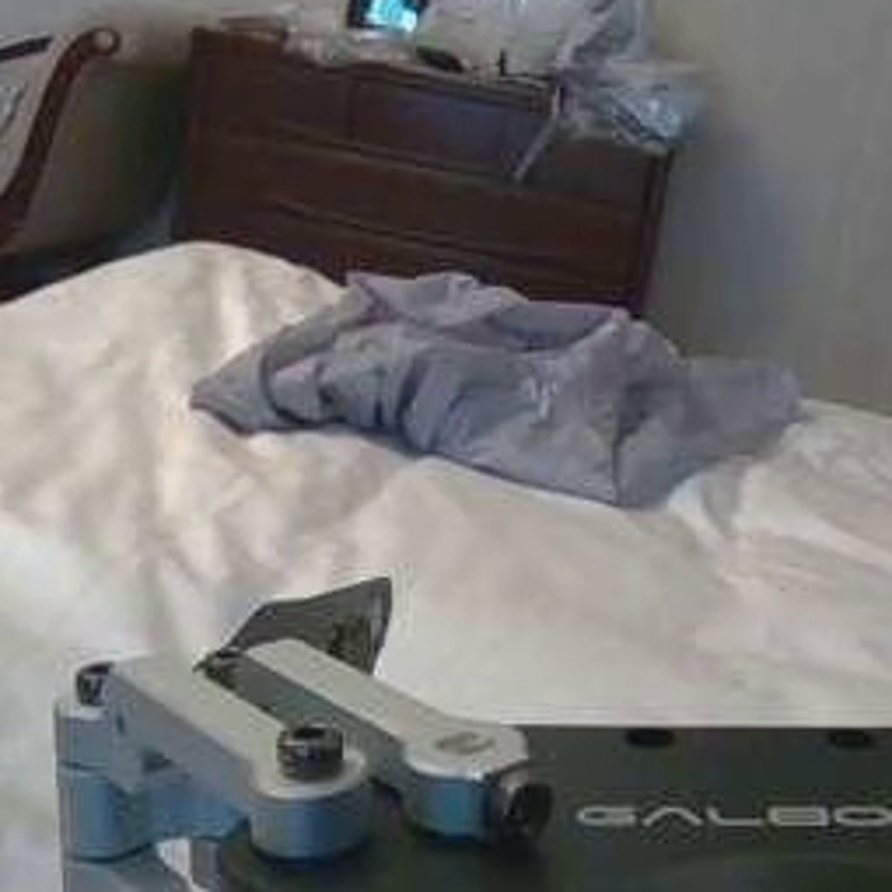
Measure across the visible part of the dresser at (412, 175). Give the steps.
True span ≈ 112.9 cm
Edges: (187, 136), (655, 219)
Apparent span = √((655 − 187)² + (219 − 136)²) = 475 px
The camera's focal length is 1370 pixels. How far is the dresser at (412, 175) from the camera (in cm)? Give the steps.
Distance = focal length × true span / apparent span = 1370 × 112.9 / 475 = 325.6 cm
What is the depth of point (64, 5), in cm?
373.3
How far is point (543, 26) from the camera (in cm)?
328.0
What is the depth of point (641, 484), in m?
1.189
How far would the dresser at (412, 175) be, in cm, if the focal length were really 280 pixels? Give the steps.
Distance = focal length × true span / apparent span = 280 × 112.9 / 475 = 66.6 cm
